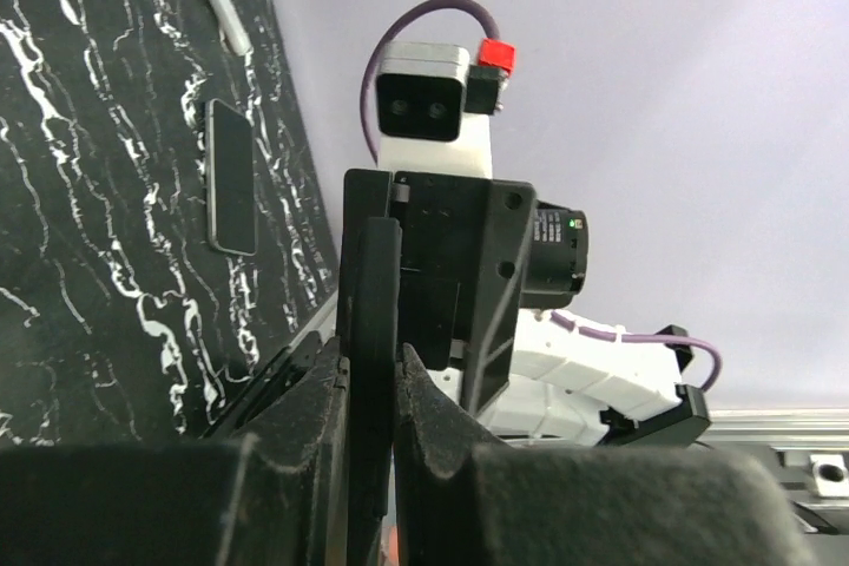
the phone left/right from fingers: 14.5 centimetres to the left.
the phone depth: 50.6 centimetres.
